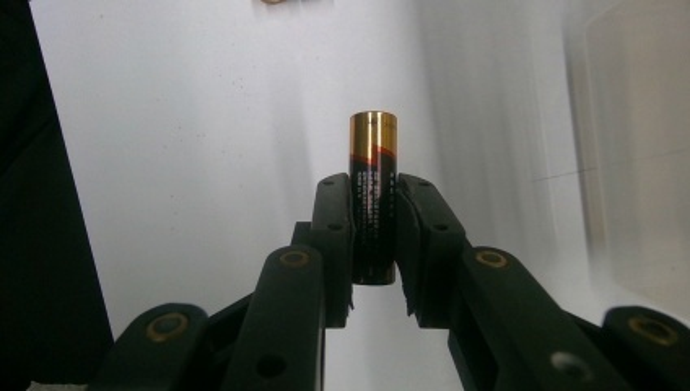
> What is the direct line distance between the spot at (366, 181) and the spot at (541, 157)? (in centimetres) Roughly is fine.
Roughly 11 cm.
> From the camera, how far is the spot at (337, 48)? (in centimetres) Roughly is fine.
Maybe 16 cm.
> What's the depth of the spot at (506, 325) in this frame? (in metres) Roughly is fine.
Depth: 0.05 m.
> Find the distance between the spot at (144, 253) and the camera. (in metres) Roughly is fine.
About 0.16 m.
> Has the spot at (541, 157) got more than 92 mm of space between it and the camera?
Yes
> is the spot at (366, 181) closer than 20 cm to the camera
Yes
